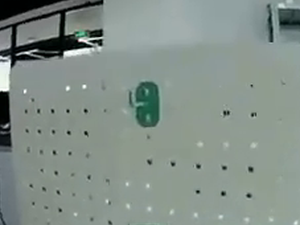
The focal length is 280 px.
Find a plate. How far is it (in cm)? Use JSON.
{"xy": [276, 193], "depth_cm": 23.8}
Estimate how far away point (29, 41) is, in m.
3.95
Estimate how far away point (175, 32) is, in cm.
267.2
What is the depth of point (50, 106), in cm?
33.3
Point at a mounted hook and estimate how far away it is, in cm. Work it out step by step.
Location: (147, 105)
Edge pixels: (144, 81), (147, 127)
Apparent size = sqrt((147 - 144)**2 + (127 - 81)**2) = 46 px
Actual size ~ 4.7 cm
Distance from the camera = focal length * actual size / apparent size = 280 * 4.7 / 46 = 28.6 cm
